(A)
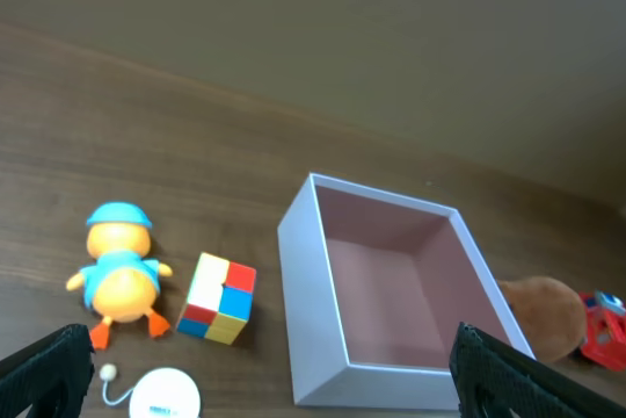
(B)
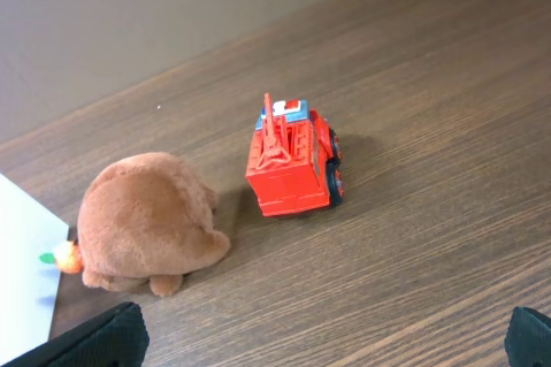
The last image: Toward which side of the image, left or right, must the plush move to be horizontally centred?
right
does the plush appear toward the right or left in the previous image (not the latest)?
right
